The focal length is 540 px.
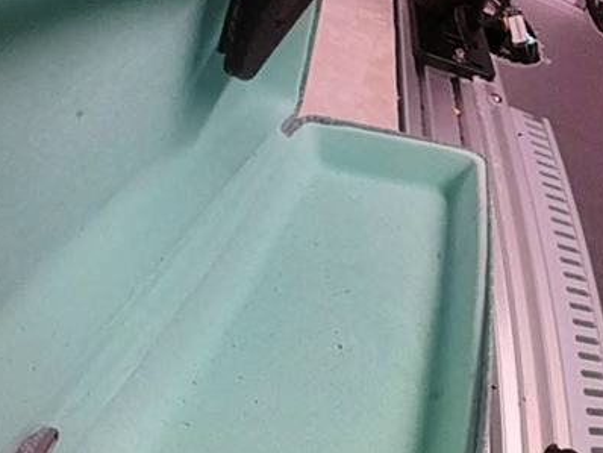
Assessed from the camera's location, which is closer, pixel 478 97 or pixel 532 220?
pixel 532 220

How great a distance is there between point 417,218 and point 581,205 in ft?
0.791

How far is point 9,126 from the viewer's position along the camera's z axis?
6.2cm

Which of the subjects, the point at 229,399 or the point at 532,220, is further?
the point at 532,220

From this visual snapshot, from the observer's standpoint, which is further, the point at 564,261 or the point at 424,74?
the point at 424,74

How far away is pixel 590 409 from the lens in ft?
0.786

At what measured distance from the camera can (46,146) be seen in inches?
2.78

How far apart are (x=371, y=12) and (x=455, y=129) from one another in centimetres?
14.7

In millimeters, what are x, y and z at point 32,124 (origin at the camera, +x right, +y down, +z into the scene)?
(-37, -14, 66)

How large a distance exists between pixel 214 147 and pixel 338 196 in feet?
0.162

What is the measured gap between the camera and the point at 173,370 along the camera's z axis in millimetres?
106

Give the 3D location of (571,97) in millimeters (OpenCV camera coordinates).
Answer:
(247, -118, 437)

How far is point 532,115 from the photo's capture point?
1.299ft

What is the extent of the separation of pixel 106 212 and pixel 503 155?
31.4cm

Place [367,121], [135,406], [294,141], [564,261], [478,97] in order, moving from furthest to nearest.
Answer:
[478,97] → [367,121] → [564,261] → [294,141] → [135,406]

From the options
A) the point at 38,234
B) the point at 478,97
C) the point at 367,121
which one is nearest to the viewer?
the point at 38,234

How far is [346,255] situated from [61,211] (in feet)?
0.274

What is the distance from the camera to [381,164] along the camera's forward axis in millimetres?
175

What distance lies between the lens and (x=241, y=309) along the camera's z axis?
12.4 cm

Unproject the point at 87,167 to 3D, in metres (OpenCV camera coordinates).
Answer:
(-0.035, -0.010, 0.083)

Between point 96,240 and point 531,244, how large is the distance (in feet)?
0.898

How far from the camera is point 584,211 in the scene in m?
0.338

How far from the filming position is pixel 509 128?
1.226ft
